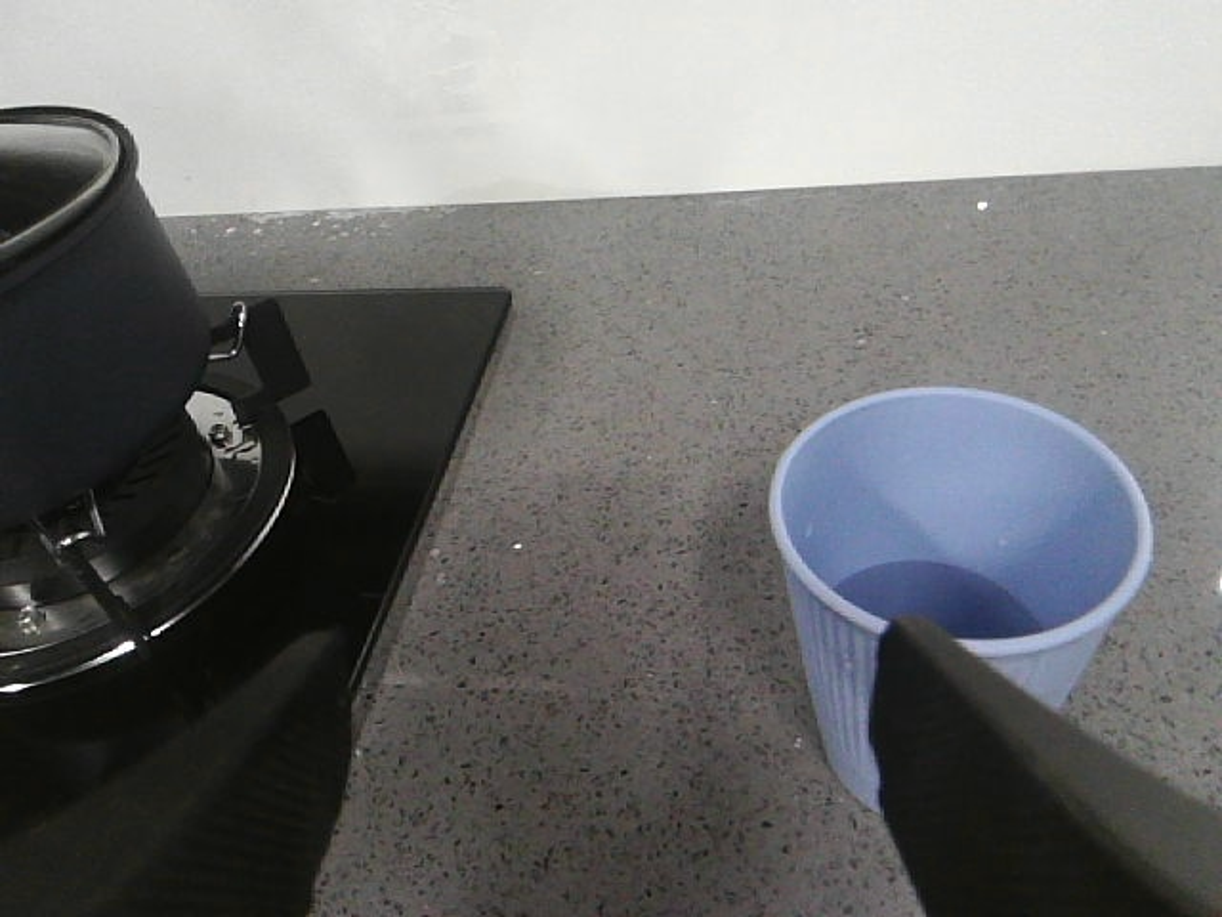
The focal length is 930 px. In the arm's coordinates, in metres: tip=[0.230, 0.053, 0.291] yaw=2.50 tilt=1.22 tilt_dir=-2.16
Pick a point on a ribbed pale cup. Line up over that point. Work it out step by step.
Ribbed pale cup: at (961, 574)
Going straight down, the gripper lands: below the picture
Error right in the picture ≈ 0.083 m
Error up in the picture ≈ 0.109 m
Picture right, in the arm's axes = (cos(yaw), sin(yaw)) = (cos(2.50), sin(2.50)) = (-0.801, 0.598)
Picture up, in the arm's axes = (-sin(yaw), cos(yaw)) = (-0.598, -0.801)
Move = error right * picture right + error up * picture up = 0.083 * (-0.801, 0.598) + 0.109 * (-0.598, -0.801) = (-0.132, -0.038) m
Goal = tip + move = (0.230, 0.053) + (-0.132, -0.038) = (0.098, 0.015) m
Length of the move = sqrt((-0.132)^2 + (-0.038)^2) = 0.137 m
Lined up to begin with (within 0.02 m)? 0.137 >= 0.02, so no
